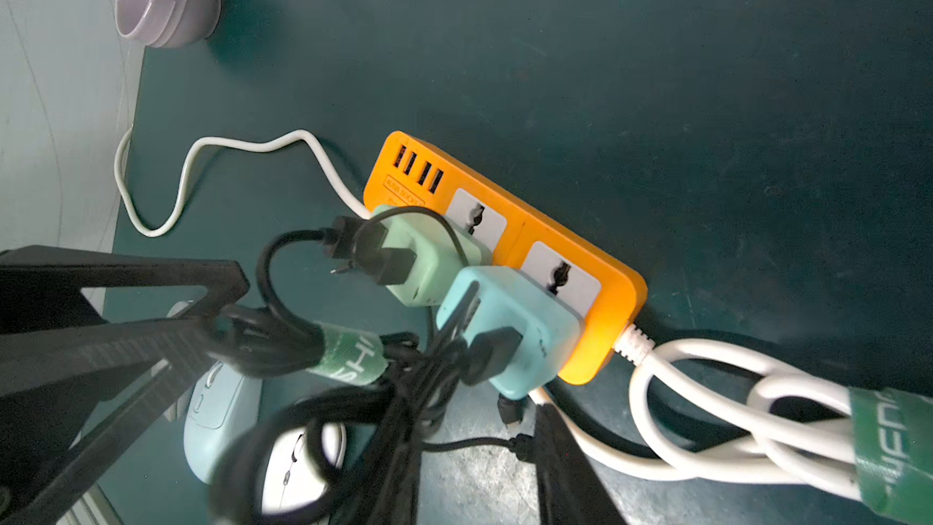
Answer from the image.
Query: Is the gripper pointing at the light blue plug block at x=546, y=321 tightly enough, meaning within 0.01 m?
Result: No.
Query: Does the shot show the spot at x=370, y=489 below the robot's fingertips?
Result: Yes.
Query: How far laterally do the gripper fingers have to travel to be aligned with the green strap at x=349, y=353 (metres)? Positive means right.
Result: -0.039
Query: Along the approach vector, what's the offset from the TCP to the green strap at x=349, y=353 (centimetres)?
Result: 2.3
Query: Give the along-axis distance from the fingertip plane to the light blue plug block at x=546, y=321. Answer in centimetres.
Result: 4.0
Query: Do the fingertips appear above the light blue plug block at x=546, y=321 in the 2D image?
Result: No.
